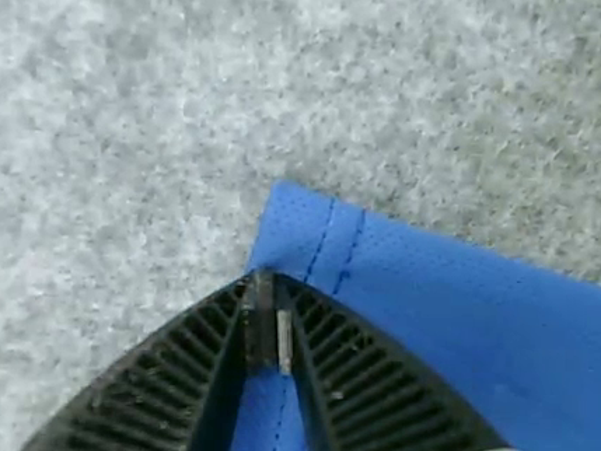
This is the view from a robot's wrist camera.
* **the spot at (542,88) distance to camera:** 5.5 in
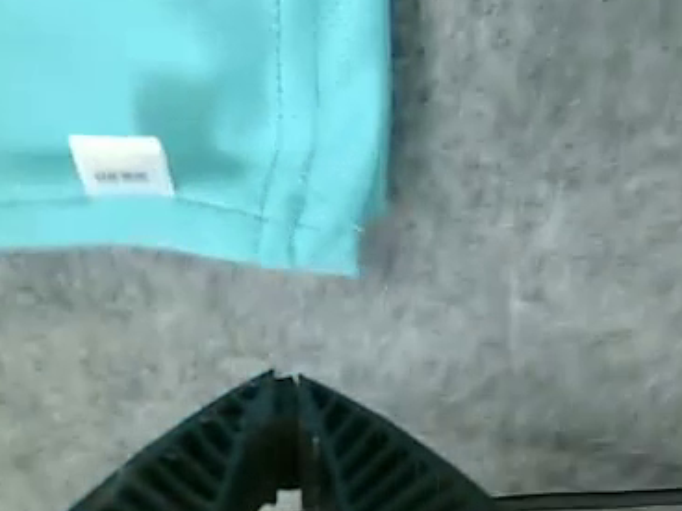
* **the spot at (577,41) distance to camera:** 6.0 in
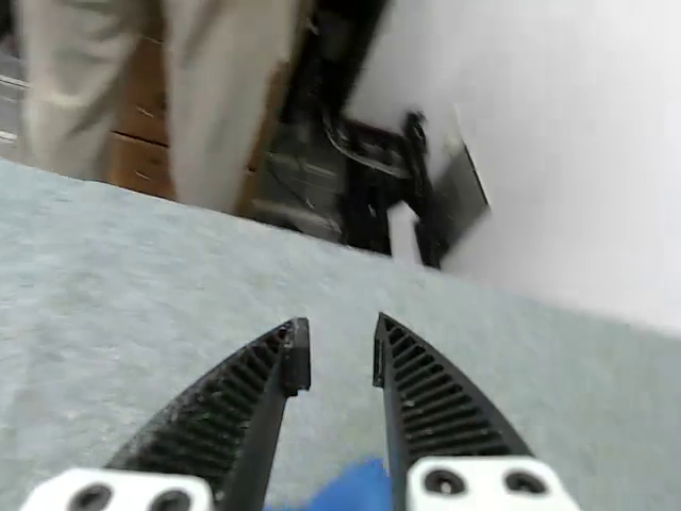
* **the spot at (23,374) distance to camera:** 14.3 in
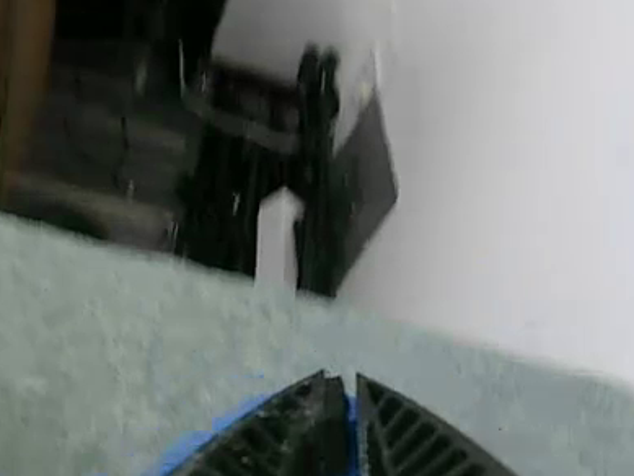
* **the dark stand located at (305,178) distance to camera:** 50.9 in
